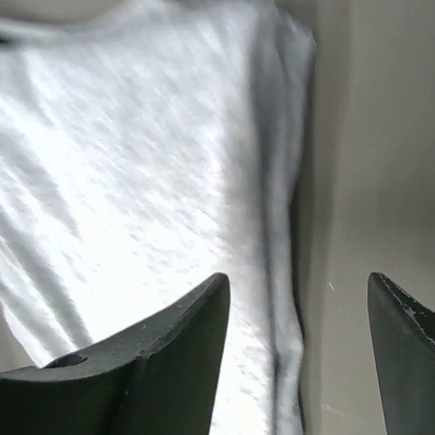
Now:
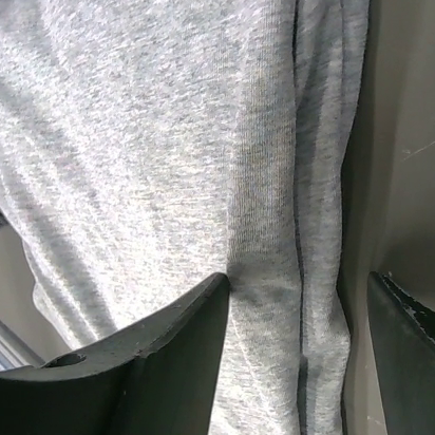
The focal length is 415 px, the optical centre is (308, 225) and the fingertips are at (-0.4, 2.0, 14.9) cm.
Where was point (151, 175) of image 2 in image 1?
[132, 210]
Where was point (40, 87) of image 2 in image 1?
[23, 133]
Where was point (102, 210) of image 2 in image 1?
[83, 239]
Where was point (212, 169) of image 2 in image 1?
[189, 207]
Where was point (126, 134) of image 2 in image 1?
[109, 175]
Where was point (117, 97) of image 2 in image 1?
[100, 147]
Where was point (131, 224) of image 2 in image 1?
[111, 250]
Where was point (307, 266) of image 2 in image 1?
[273, 281]
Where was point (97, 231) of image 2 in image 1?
[77, 257]
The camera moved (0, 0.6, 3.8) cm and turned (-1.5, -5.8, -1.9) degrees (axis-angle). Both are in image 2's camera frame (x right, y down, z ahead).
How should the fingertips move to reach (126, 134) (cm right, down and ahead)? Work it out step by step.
Match in image 1: (109, 175)
Lens distortion: small
With the camera's turn undone = (109, 175) rotated by (1.5, 5.8, 1.9) degrees = (160, 161)
Shift in x = 160 − 126 = 34 px
Pixels from centre = 160 − 308 = -148 px
Depth = (focal length × move right − pixels from centre × move ahead) / shift = (415 × 0 − (-148) × 3.8) / 34 = (0 − (-562.4)) / 34 = 562.4 / 34 = 16.5 cm
Right of the camera = (x − centre x) × depth / focal length = (126 − 308) × 16.5 / 415 = -7.2 cm
Down from the camera = (y − centre y) × depth / focal length = (134 − 225) × 16.5 / 415 = -3.6 cm
From the fingertips = (right, down, depth) − fingertips = (-7.2, -3.6, 16.5) − (-0.4, 2.0, 14.9) = (-6.8, -5.6, 1.6) cm
If I closed now, would that point be between the fingertips? no
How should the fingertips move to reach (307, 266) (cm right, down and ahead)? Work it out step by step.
Match in image 1: (273, 281)
Lens distortion: small
With the camera's turn undone = (273, 281) rotated by (1.5, 5.8, 1.9) degrees = (313, 269)
Shift in x = 313 − 307 = 6 px, too small to triangulate
Estimated depth ≈ 13.9 cm
Right of the camera = (x − centre x) × depth / focal length = (307 − 308) × 13.9 / 415 = 0.0 cm
Down from the camera = (y − centre y) × depth / focal length = (266 − 225) × 13.9 / 415 = 1.4 cm
From the fingertips = (right, down, depth) − fingertips = (0.0, 1.4, 13.9) − (-0.4, 2.0, 14.9) = (0.4, -0.6, -1.0) cm
If I closed now, would that point be between the fingertips? maybe
